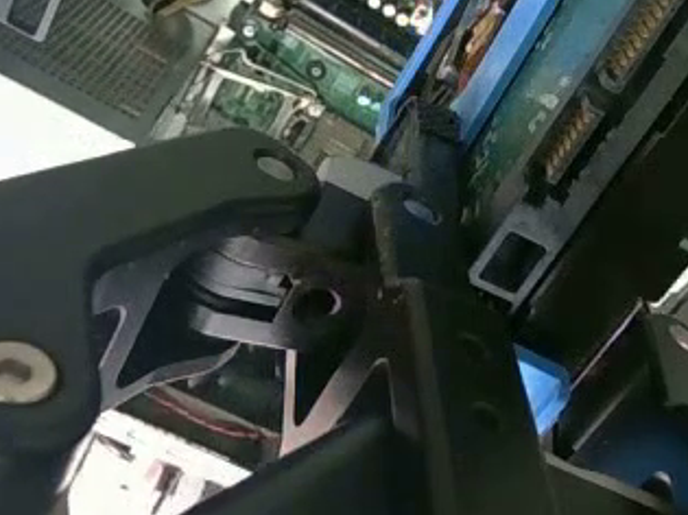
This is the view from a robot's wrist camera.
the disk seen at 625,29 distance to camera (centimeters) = 11
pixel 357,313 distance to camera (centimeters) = 11
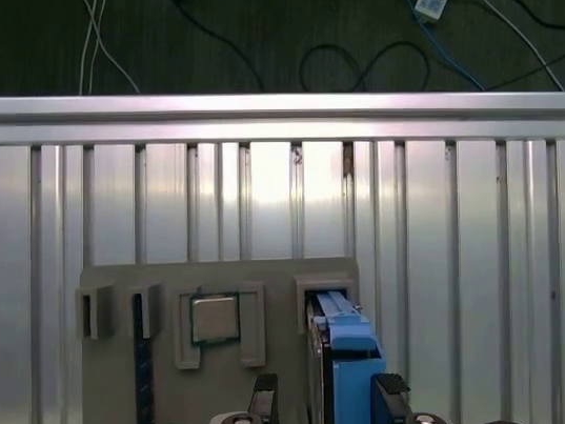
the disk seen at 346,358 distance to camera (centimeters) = 16
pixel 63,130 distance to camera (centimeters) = 33
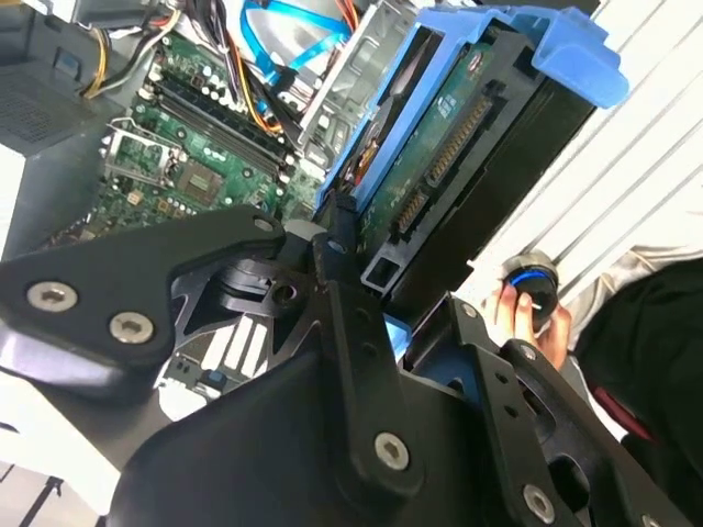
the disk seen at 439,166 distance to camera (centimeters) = 11
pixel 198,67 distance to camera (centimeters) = 40
